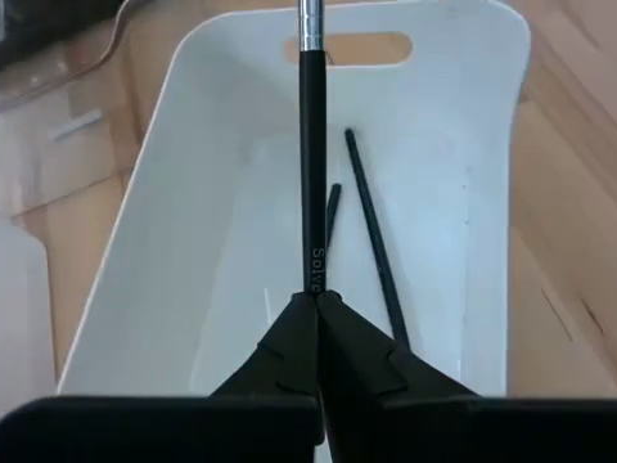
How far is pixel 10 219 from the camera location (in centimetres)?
27.0

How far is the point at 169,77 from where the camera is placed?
0.18 meters

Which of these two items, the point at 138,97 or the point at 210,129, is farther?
the point at 138,97

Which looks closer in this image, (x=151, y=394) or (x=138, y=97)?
(x=151, y=394)

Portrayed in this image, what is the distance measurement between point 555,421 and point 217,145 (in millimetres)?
203

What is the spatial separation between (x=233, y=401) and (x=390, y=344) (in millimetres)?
47

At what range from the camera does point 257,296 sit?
216mm

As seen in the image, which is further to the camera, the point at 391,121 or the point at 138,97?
the point at 138,97

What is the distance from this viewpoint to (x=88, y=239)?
0.25 meters

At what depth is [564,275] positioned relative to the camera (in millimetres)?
197

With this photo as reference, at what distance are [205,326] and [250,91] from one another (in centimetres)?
12.4

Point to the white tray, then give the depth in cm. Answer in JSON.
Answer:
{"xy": [184, 232], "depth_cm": 19.3}

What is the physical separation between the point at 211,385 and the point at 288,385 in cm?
15.7

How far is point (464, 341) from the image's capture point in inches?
7.48

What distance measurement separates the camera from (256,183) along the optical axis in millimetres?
243

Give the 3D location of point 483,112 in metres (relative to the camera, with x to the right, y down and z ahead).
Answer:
(0.079, -0.054, 0.195)

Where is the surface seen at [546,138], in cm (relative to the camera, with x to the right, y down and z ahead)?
(12.4, -4.9, 22.6)

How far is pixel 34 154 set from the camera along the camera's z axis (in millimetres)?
290
